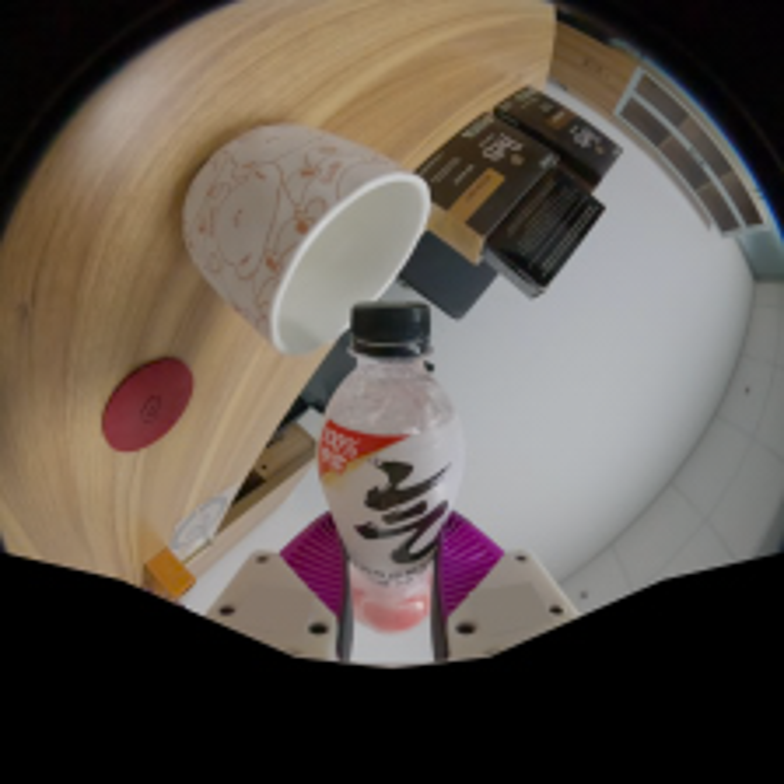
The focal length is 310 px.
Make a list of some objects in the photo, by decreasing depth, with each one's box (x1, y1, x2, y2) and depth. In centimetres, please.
- black box: [416, 116, 560, 262], 22.7 cm
- black box: [483, 172, 606, 298], 22.7 cm
- red round coaster: [102, 357, 192, 452], 16.6 cm
- white patterned cup: [182, 126, 430, 354], 7.2 cm

